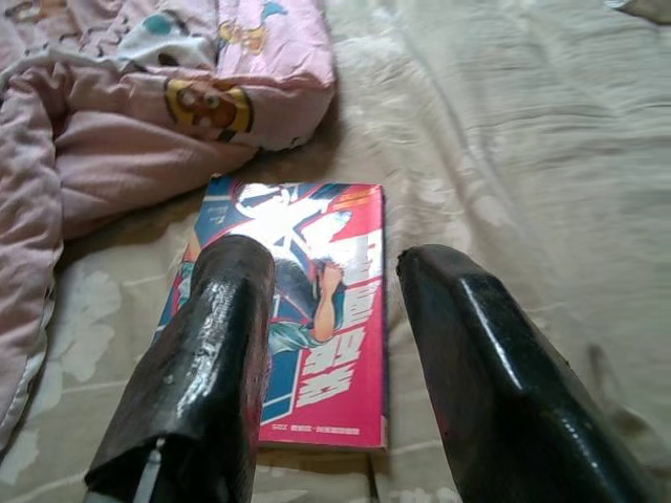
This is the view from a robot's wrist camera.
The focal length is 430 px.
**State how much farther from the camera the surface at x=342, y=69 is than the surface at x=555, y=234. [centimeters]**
Roughly 17 centimetres.

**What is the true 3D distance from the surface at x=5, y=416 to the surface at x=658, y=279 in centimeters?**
Roughly 42 centimetres.

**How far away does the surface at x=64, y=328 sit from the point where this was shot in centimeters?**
Roughly 29 centimetres.

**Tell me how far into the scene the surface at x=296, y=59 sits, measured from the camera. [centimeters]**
Roughly 44 centimetres.

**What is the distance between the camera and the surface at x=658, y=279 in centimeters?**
Roughly 28 centimetres.

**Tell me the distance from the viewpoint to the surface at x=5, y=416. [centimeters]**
Roughly 24 centimetres.

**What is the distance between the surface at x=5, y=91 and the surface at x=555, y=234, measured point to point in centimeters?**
Roughly 43 centimetres.

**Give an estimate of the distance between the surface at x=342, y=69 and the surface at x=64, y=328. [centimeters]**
Roughly 38 centimetres.

